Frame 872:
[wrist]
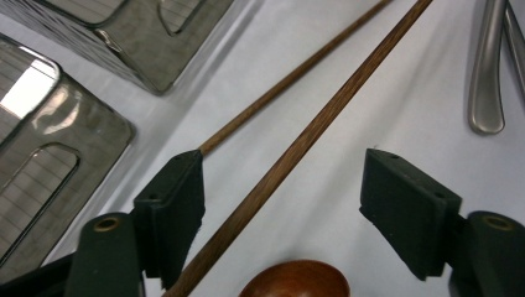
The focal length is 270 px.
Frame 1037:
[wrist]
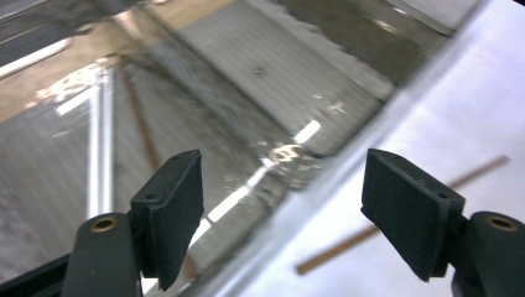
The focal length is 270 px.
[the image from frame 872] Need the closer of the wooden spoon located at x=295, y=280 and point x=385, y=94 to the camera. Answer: The wooden spoon located at x=295, y=280
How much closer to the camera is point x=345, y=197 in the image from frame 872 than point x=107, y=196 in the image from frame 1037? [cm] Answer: 5.0 centimetres
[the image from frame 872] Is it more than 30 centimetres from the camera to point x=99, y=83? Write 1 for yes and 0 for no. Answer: 0
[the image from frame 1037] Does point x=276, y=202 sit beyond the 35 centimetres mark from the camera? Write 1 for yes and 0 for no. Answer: 0
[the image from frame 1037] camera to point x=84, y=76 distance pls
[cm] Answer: 28.2 centimetres
